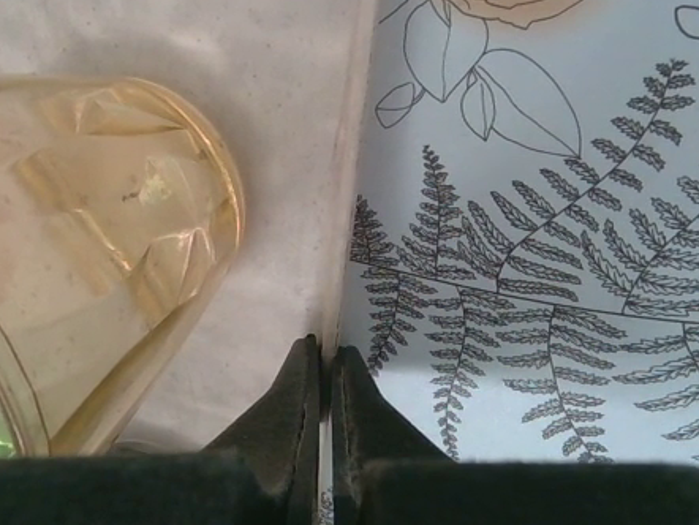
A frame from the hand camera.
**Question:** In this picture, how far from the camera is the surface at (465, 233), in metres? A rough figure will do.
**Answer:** about 0.13 m

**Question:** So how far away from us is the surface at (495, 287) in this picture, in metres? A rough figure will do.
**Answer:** about 0.13 m

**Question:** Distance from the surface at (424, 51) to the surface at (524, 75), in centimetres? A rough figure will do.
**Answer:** about 2 cm

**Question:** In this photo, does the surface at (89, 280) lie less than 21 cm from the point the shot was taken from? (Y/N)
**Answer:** Y

